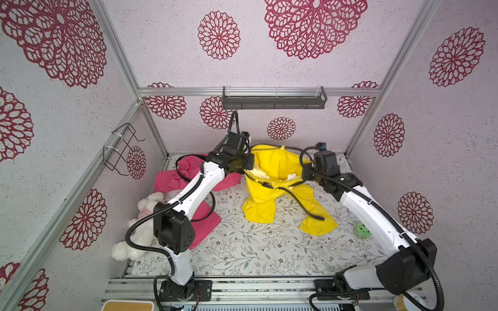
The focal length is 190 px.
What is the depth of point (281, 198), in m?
1.035
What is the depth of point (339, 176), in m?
0.568
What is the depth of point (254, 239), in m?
0.888
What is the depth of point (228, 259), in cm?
83.4
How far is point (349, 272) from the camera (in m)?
0.645
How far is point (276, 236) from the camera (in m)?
0.898
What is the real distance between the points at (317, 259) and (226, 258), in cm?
39.6
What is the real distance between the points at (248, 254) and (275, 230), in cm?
16.6
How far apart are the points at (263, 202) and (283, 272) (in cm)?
30.3
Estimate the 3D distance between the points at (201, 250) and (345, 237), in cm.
66.6
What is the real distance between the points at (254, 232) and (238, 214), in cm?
12.2
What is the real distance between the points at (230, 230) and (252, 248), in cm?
13.7
